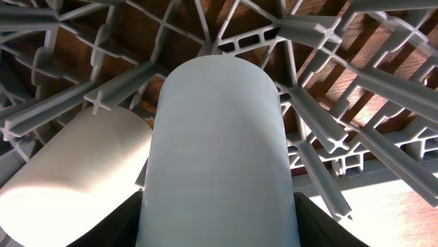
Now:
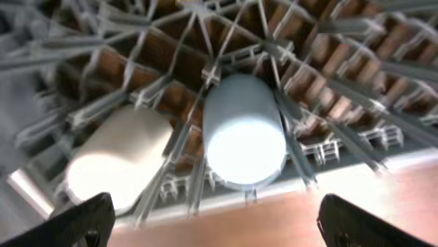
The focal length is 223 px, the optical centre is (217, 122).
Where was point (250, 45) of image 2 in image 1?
[260, 27]
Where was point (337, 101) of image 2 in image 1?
[368, 100]
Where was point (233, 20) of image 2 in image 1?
out of view
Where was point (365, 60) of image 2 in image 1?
[412, 49]
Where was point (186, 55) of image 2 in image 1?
[173, 38]
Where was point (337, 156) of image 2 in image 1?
[361, 169]
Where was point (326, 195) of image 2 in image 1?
on the gripper
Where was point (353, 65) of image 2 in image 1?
[395, 55]
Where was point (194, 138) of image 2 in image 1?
hidden
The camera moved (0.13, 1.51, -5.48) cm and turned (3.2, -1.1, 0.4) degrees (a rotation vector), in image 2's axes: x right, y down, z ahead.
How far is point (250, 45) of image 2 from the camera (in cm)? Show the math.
In image 1: (260, 27)
Lens distortion: small
With the camera's turn undone = (260, 27) rotated by (-3.2, 1.1, -0.4) degrees = (263, 41)
Disparity in x = 263 - 250 = 13 px
Pixels from centre = 263 - 217 = 46 px
Depth = (focal length * move right - pixels from centre * move ahead) / disparity = (223 * 0.13 - 46 * (-5.48)) / 13 = (28.99 - (-252.08)) / 13 = 281.07 / 13 = 21.6 cm
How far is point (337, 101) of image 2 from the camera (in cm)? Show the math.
In image 1: (368, 100)
Lens distortion: small
With the camera's turn undone = (368, 100) rotated by (-3.2, 1.1, -0.4) degrees = (374, 111)
Disparity in x = 374 - 337 = 37 px
Pixels from centre = 374 - 217 = 157 px
Depth = (focal length * move right - pixels from centre * move ahead) / disparity = (223 * 0.13 - 157 * (-5.48)) / 37 = (28.99 - (-860.36)) / 37 = 889.35 / 37 = 24.0 cm
